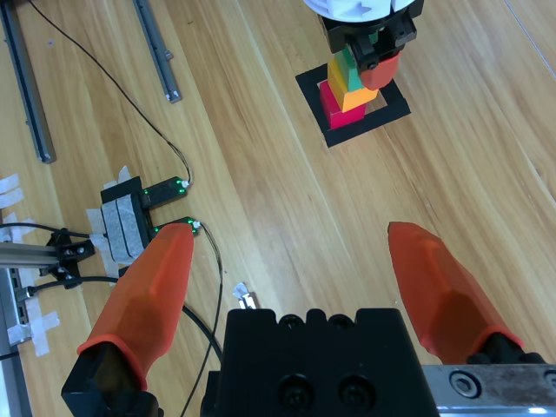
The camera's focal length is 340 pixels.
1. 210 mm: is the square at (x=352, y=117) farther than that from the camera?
Yes.
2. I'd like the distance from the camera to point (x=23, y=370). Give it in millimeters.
412
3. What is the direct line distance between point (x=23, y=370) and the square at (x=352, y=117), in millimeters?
498
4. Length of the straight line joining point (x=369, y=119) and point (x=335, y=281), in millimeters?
191
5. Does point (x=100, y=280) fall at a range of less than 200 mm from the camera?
No.
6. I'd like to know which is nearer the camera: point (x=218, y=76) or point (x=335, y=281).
point (x=335, y=281)
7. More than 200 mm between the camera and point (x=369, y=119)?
Yes.
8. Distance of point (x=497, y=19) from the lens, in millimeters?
392
